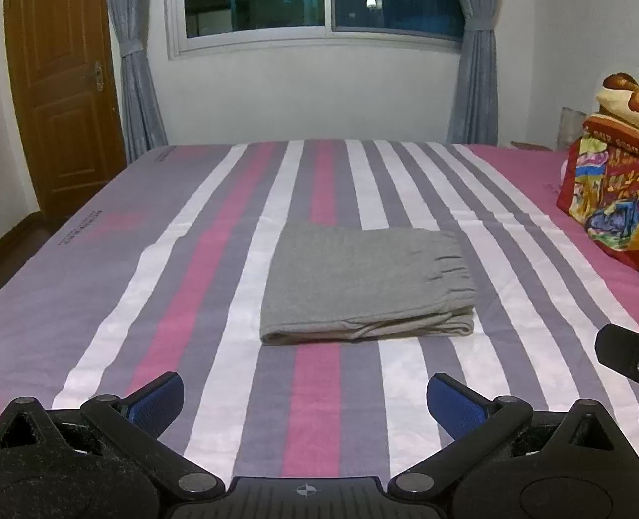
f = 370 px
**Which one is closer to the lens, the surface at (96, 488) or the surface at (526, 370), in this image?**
the surface at (96, 488)

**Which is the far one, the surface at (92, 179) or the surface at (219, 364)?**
the surface at (92, 179)

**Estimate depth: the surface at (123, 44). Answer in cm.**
163.8 cm

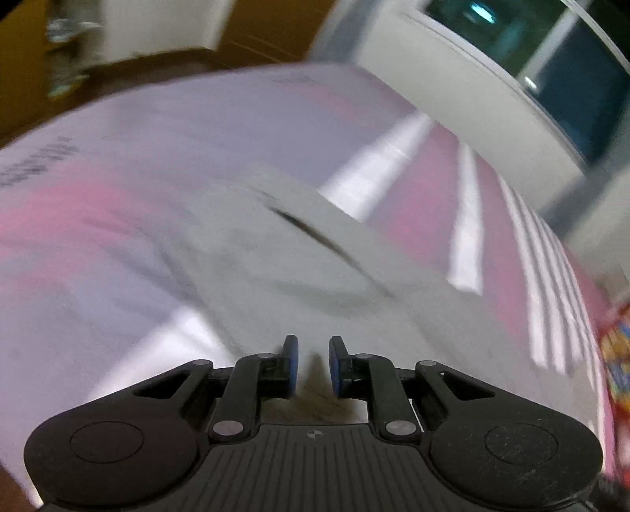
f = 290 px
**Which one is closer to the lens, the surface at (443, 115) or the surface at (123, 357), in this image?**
the surface at (123, 357)

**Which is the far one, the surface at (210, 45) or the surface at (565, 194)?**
the surface at (210, 45)

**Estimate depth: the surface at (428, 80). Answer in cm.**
151.0 cm

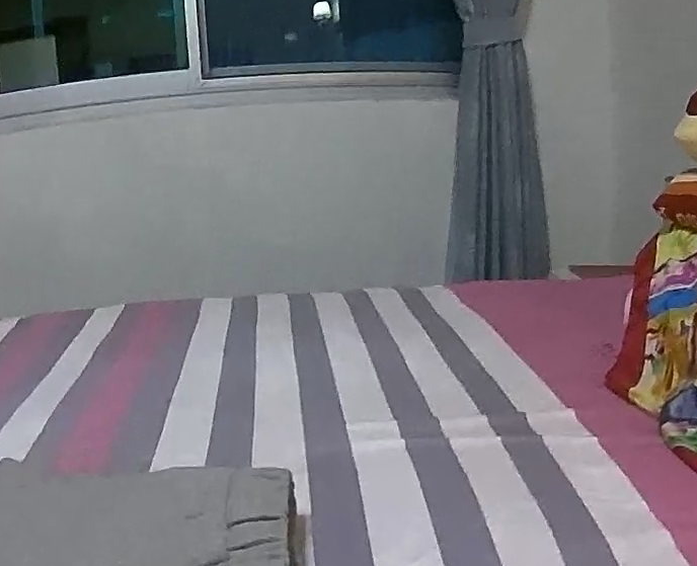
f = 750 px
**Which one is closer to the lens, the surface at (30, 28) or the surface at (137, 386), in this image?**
the surface at (137, 386)

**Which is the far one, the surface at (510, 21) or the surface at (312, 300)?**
the surface at (510, 21)

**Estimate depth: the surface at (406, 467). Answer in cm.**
76.6 cm

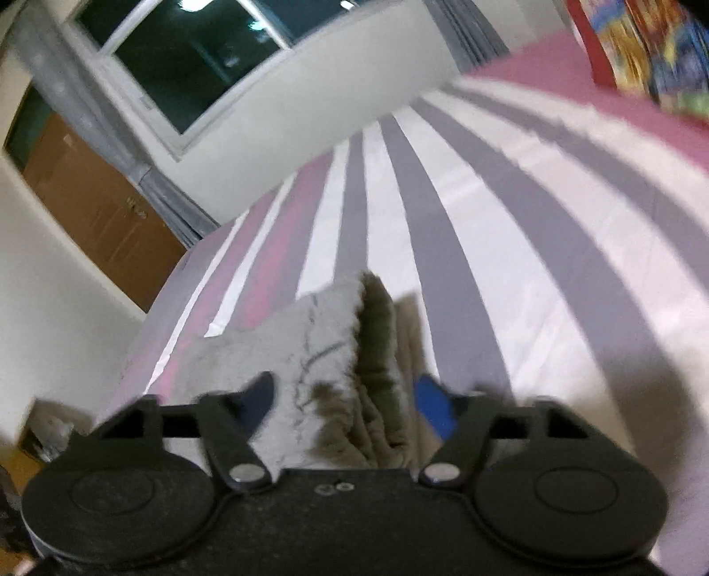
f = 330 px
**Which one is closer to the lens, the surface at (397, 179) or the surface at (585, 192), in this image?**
the surface at (585, 192)

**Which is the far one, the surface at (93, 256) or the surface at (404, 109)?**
the surface at (93, 256)

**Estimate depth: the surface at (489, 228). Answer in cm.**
31.6 cm

